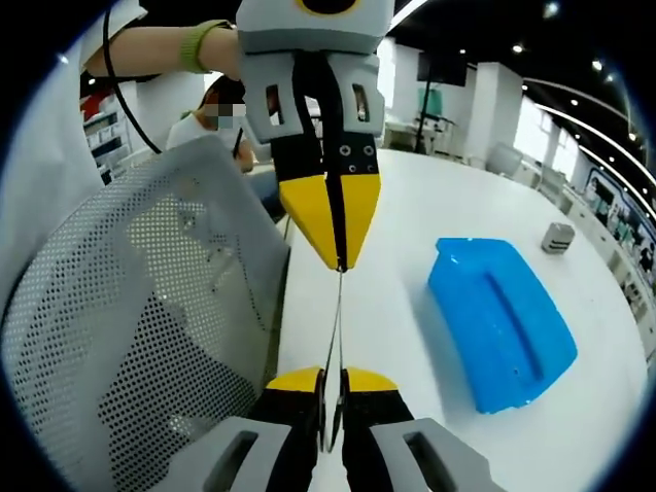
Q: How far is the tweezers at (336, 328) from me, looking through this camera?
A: 172 millimeters
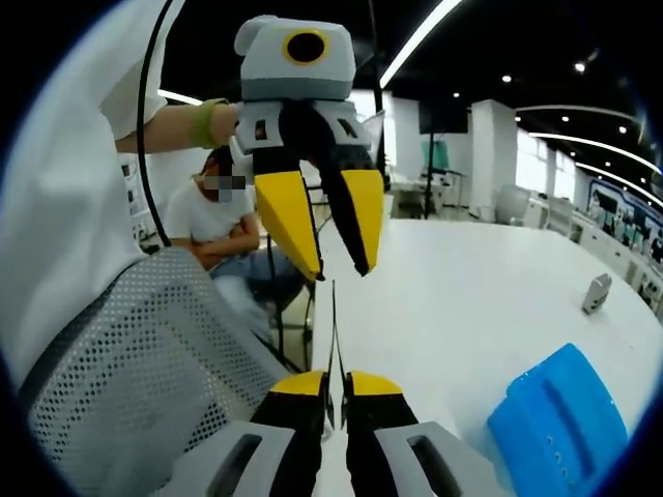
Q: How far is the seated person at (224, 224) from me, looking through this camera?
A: 805 millimeters
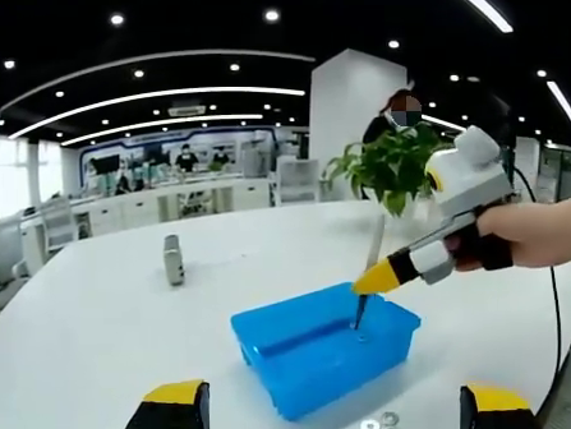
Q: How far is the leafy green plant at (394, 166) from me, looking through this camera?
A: 634 millimeters
